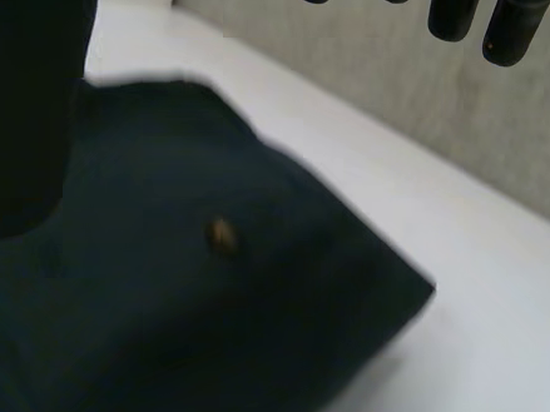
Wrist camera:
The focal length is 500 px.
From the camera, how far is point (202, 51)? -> Roughly 80.2 cm.
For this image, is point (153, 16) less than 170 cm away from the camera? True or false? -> true
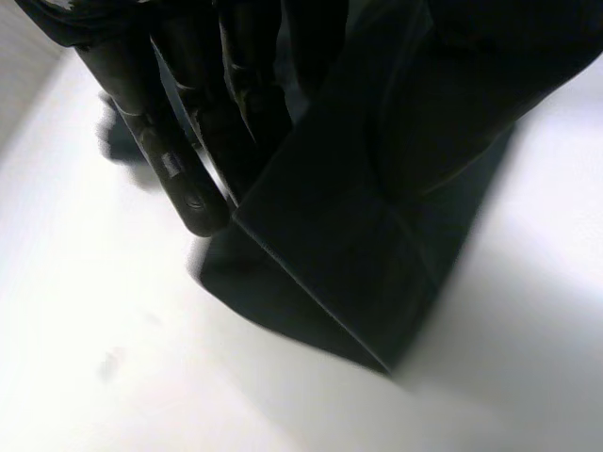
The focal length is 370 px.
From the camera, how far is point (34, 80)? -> Roughly 65.7 cm.
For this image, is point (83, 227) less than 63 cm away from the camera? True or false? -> true
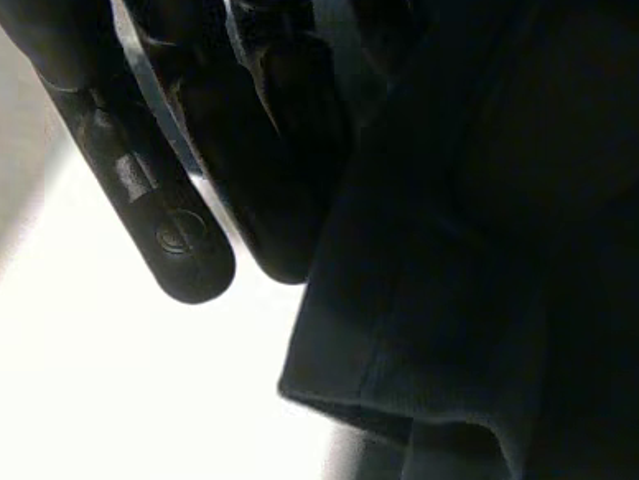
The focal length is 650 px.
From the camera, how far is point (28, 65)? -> Roughly 65.1 cm.
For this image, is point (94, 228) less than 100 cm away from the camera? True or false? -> true
